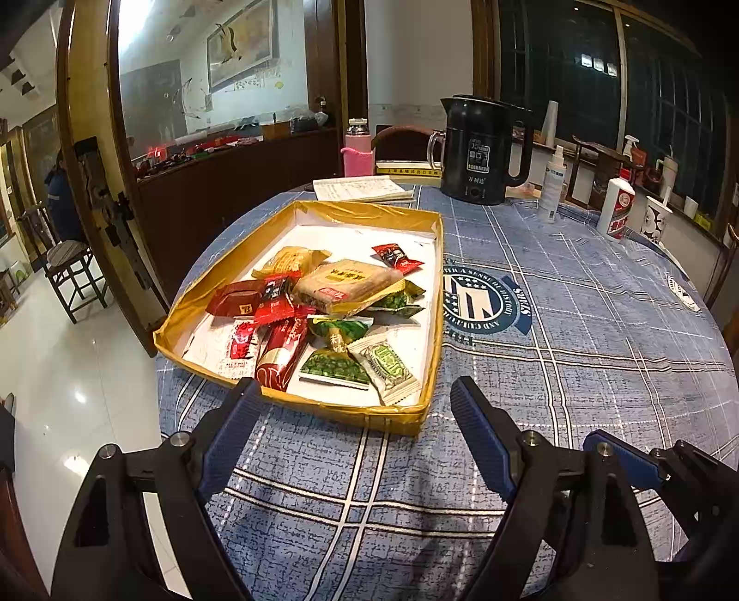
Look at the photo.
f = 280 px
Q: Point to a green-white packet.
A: x=390, y=368
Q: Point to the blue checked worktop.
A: x=578, y=347
